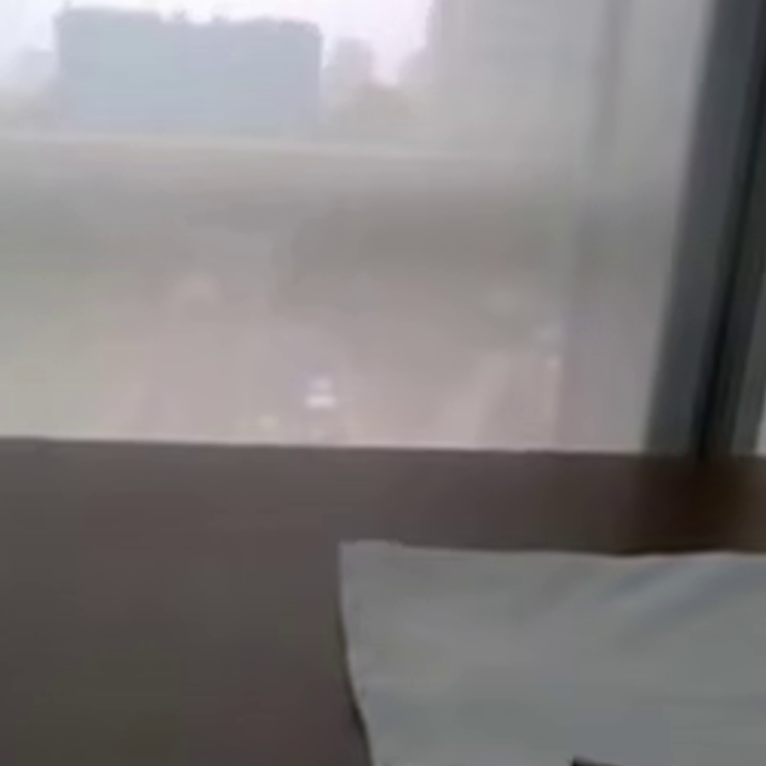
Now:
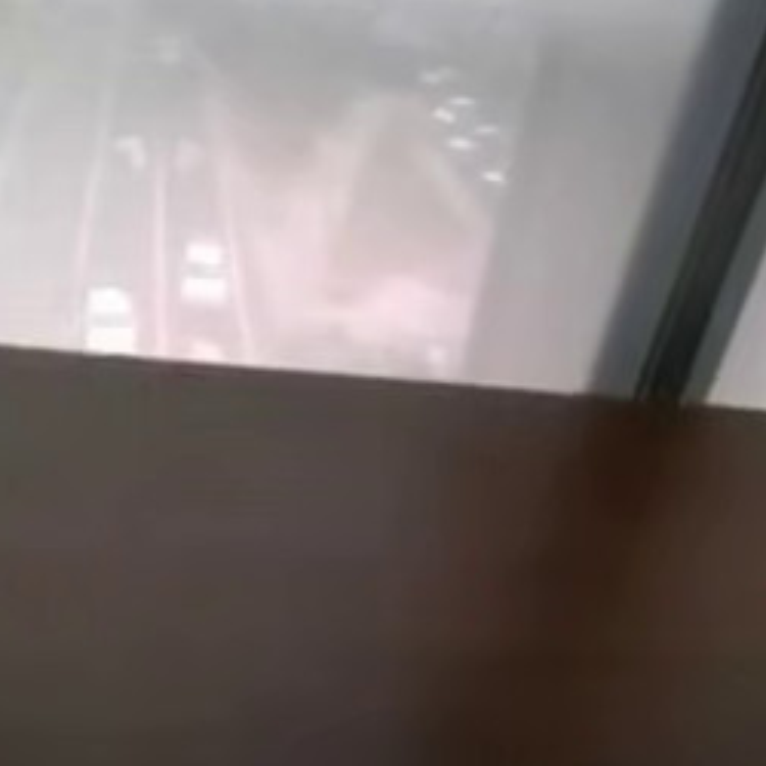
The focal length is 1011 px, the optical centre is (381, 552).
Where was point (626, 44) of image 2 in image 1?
[626, 206]
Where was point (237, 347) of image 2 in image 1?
hidden
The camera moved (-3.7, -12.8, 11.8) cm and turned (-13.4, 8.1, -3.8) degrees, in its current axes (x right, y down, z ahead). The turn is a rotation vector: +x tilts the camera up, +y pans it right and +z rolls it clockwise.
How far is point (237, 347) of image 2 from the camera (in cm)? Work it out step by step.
Match in image 1: hidden, so can't triangulate
Depth by eye ≈ 63.6 cm
